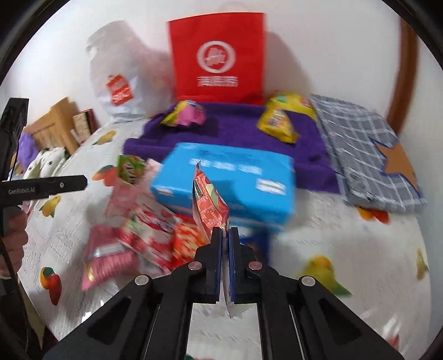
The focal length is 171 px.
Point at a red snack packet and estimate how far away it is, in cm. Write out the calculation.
Location: (210, 205)
Edge pixels: (192, 209), (218, 192)
Span in the image = √((218 − 192)² + (209 − 192)²) = 31 px
True span ≈ 2.6 cm
Depth = focal length × true span ÷ span in the image = 171 × 2.6 ÷ 31 = 14.3 cm
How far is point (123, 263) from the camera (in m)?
0.133
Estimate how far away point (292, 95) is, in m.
0.395
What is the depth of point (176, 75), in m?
0.356
